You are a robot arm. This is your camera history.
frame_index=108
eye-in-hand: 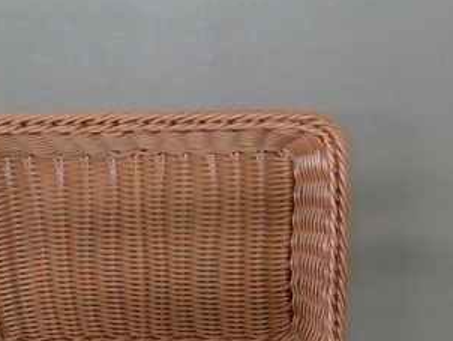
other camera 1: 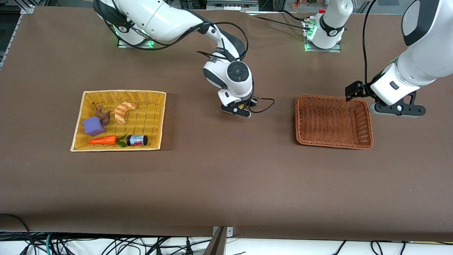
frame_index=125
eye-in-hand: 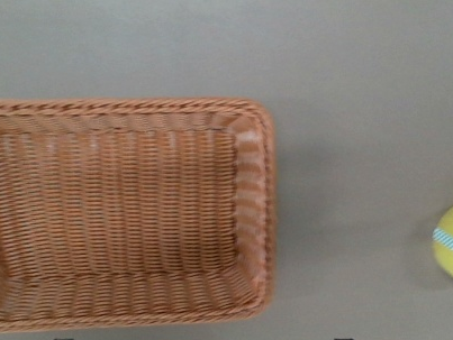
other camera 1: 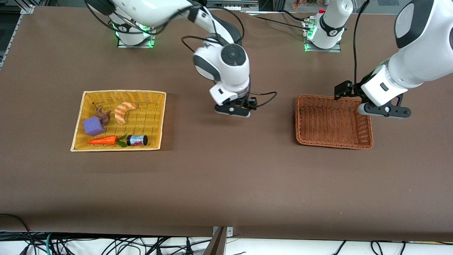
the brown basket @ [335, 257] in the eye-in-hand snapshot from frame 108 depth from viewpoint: 0.464 metres.
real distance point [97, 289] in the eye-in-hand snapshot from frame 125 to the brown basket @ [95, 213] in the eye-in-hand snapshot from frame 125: 0.088 metres.
